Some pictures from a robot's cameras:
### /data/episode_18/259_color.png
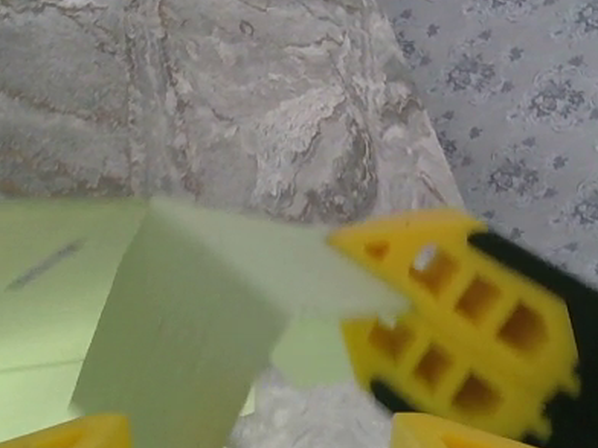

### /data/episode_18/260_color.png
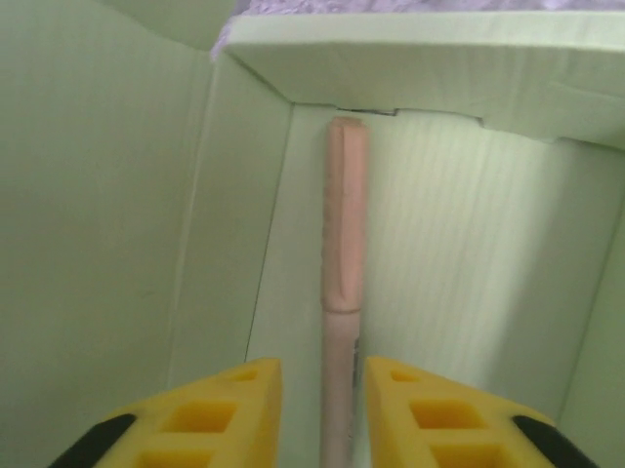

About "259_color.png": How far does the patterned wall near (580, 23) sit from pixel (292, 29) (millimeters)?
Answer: 297
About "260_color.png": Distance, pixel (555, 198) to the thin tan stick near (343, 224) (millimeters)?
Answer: 58
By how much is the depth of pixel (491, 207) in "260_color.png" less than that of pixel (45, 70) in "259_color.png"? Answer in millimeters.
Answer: 154
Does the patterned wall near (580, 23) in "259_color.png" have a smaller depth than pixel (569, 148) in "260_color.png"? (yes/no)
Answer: No
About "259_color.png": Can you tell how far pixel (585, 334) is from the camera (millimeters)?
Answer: 134
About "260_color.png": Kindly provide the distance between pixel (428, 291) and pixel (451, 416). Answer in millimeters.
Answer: 51
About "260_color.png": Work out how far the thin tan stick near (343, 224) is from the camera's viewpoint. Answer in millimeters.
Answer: 115
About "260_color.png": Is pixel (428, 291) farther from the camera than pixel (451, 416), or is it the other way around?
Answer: pixel (428, 291)
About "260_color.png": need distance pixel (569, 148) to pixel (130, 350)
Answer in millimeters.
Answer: 125
